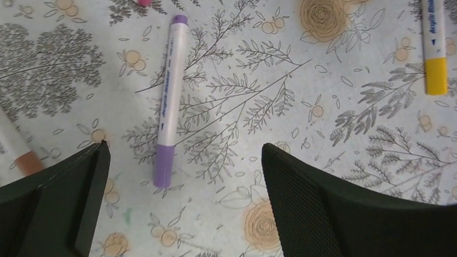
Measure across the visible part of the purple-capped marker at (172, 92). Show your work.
Actual span ≈ 12.2 cm
Edge pixels: (161, 188), (181, 15)
Span in pixels = √((181 − 161)² + (188 − 15)²) = 174 px
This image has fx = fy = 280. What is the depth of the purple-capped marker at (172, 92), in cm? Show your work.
Distance = focal length × actual span ÷ span in pixels = 280 × 12.2 ÷ 174 = 19.6 cm
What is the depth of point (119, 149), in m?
0.201
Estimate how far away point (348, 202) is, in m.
0.070
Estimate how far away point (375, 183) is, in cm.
23.0
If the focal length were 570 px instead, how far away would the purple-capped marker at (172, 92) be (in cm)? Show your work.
Distance = focal length × actual span ÷ span in pixels = 570 × 12.2 ÷ 174 = 40.0 cm
